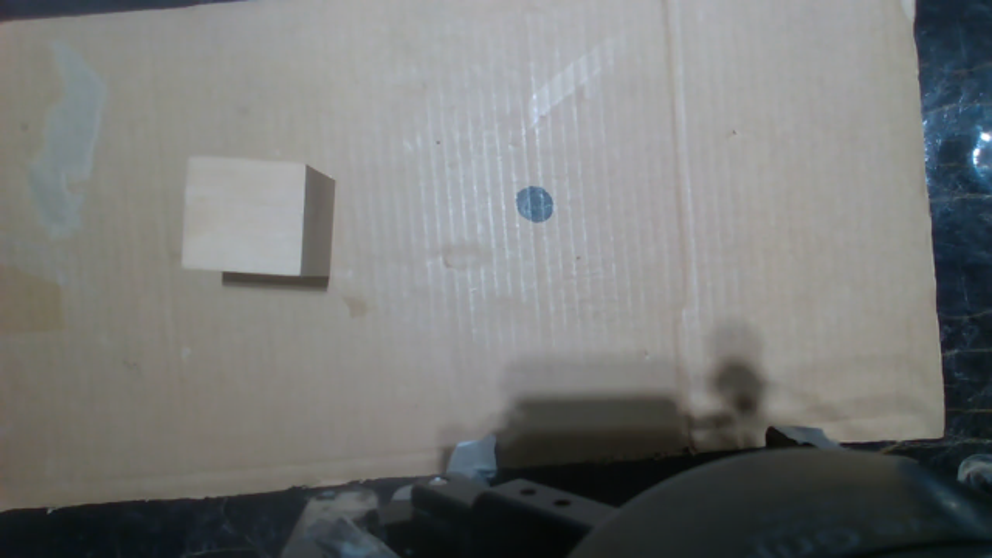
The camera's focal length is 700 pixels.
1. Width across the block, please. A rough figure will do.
Somewhere near 8 centimetres.
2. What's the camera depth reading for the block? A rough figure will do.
Around 36 centimetres.
